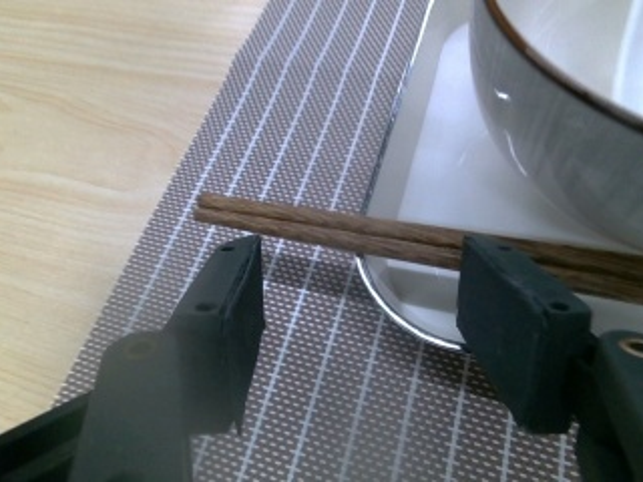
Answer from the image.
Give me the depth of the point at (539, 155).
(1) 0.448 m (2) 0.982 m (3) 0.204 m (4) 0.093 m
4
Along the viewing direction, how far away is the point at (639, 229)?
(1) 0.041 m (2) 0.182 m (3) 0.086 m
3
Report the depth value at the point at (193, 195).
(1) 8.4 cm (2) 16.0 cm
2
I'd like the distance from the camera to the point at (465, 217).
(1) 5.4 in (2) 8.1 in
1
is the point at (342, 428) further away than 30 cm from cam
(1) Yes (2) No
2
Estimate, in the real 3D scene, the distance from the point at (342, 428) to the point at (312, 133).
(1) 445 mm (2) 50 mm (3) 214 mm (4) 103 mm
4
